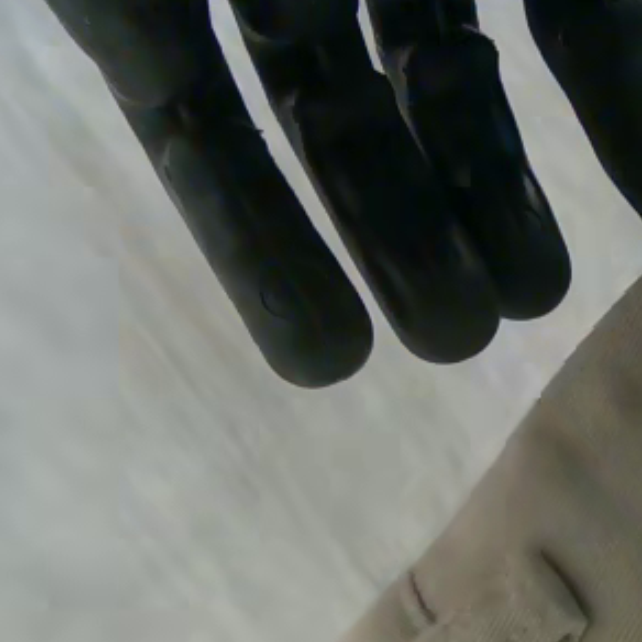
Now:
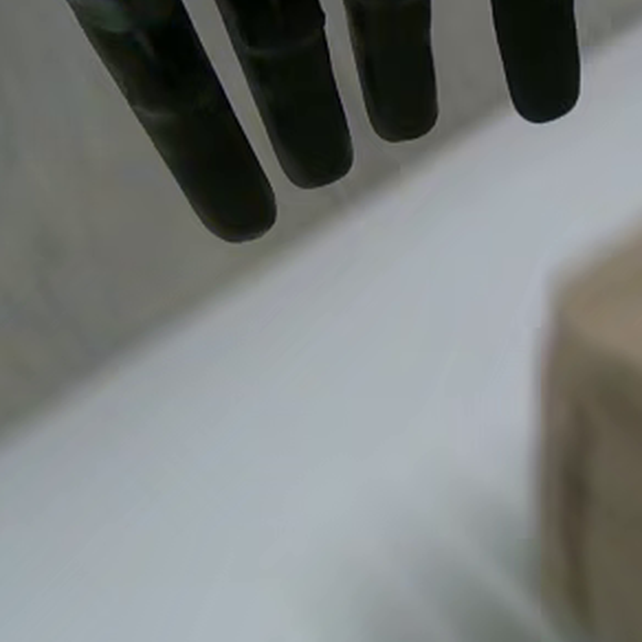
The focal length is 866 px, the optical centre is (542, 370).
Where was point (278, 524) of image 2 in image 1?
out of view
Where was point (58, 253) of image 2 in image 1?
out of view
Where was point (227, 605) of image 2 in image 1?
out of view
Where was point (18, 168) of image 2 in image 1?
out of view
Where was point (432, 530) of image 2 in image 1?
out of view
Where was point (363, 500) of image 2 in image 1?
out of view
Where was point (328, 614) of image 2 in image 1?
out of view
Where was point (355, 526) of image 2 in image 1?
out of view
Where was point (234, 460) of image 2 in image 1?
out of view
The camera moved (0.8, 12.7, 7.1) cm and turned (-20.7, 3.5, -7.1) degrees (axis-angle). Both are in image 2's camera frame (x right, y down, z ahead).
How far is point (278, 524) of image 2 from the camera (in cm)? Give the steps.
Match in image 1: out of view, so can't triangulate
Depth by eye ~ 42.5 cm
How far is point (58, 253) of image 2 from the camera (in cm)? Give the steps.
Match in image 1: out of view, so can't triangulate
Depth by eye ~ 62.4 cm
